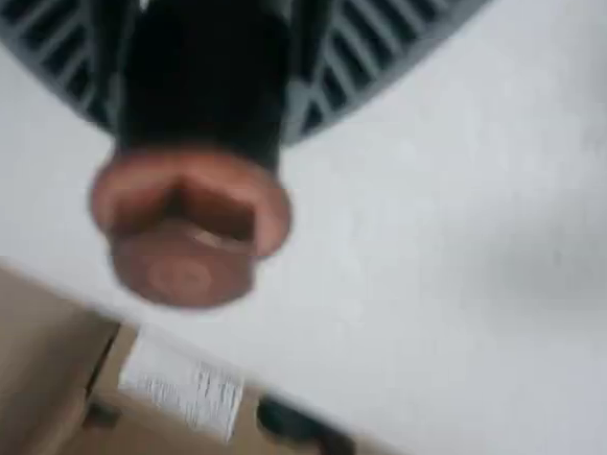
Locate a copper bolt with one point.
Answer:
(189, 233)

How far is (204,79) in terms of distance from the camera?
98 mm

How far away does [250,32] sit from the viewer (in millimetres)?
106

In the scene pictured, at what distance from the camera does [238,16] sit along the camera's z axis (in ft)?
0.347

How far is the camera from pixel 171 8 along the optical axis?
105 mm

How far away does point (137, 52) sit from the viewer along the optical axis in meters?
0.104

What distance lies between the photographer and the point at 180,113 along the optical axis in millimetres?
94

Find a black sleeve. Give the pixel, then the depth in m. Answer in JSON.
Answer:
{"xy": [200, 44], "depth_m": 0.101}

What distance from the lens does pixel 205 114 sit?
3.72 inches

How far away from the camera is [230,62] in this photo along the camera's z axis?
10.1cm

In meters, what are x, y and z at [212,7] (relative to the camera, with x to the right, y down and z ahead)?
(-0.020, -0.049, 0.105)
